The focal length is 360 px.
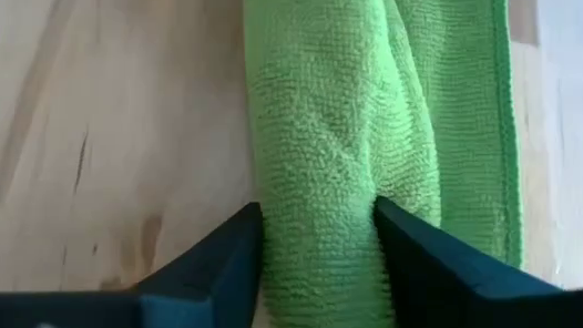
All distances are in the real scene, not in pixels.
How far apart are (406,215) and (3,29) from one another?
0.124m

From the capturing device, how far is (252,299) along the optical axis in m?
0.088

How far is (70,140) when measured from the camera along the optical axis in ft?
0.323

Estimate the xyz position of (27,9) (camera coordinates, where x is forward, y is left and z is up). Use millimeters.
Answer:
(102, 78, 45)

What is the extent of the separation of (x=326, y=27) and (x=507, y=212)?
0.260 ft

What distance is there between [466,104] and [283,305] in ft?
0.285

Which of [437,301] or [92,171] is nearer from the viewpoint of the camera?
[437,301]

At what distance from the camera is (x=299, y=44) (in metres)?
0.102

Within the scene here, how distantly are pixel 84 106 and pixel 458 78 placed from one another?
0.118m

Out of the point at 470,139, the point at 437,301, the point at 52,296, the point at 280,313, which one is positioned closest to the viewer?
the point at 52,296

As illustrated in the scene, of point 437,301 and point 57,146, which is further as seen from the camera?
point 57,146

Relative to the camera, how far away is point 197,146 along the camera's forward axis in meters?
0.105

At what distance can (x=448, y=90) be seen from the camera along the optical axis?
0.121m

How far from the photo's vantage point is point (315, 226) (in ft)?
0.297

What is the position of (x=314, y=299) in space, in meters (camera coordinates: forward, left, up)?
(0.088, -0.005, -0.033)

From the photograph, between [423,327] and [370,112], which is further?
[370,112]

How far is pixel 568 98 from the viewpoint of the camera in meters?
0.130

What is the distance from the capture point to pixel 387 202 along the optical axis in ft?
0.333

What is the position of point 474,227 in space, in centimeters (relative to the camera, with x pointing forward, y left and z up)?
(11.1, -5.6, -1.9)

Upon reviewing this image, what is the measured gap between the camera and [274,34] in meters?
0.103

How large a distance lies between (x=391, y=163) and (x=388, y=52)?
0.113ft

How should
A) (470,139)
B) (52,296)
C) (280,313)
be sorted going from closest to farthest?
(52,296)
(280,313)
(470,139)
